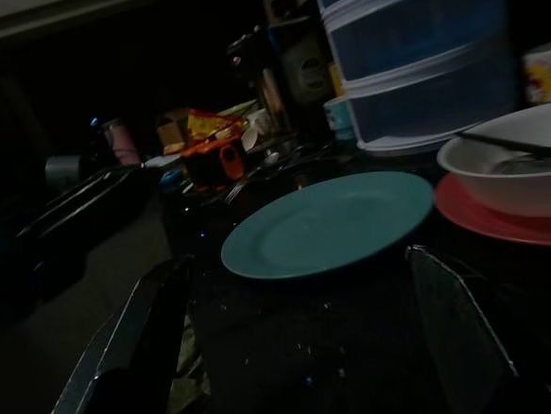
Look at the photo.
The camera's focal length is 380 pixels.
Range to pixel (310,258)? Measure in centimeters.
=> Roughly 34.2 cm
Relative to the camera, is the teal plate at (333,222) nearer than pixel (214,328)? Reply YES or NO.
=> NO
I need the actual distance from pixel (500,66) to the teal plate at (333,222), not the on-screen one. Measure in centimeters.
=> Roughly 32.5 cm
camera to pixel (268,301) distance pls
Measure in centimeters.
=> Roughly 30.0 cm
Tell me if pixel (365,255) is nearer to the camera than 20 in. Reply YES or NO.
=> YES
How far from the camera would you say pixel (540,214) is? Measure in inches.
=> Roughly 10.2 in
